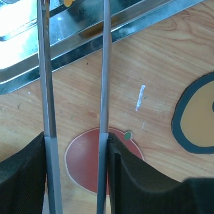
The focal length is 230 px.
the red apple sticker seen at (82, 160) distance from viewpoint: 243 millimetres
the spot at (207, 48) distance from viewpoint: 209 millimetres
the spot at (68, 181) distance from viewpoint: 251 millimetres
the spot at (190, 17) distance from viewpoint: 199 millimetres
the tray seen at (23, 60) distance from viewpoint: 200 millimetres
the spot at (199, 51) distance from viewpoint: 210 millimetres
